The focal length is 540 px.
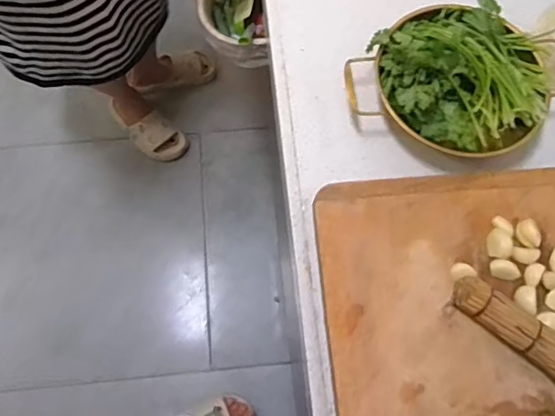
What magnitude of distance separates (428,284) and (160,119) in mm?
979

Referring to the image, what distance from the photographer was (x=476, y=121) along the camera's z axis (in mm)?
610

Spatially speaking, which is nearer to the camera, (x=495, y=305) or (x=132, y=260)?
(x=495, y=305)

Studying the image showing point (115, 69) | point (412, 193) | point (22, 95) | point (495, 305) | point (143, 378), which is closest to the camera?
point (495, 305)

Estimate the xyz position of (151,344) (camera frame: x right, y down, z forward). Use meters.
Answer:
(-0.300, 0.312, 1.320)

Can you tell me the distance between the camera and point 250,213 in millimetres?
1359

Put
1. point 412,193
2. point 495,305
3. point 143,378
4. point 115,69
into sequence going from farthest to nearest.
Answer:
point 143,378, point 115,69, point 412,193, point 495,305

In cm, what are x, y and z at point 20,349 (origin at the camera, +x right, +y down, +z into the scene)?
(-60.8, 32.4, 131.2)

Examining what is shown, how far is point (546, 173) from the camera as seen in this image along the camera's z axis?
0.584 metres

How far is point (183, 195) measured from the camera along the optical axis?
1.391 m

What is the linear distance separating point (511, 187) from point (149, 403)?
3.085 ft

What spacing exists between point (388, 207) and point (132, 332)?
938 mm

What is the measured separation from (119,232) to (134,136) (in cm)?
25.0

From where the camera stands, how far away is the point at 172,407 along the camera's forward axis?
121.8cm

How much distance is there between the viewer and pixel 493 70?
0.571 m

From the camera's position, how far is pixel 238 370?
1294 mm

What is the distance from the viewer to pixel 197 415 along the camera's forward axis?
3.949 feet

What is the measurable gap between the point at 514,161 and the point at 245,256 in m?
0.819

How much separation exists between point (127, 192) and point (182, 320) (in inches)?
13.76

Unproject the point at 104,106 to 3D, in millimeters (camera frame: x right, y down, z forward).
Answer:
(-495, -293, 1489)

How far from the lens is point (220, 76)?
1452 mm

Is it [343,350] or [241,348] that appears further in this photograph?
[241,348]

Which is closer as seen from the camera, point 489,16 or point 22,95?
point 489,16
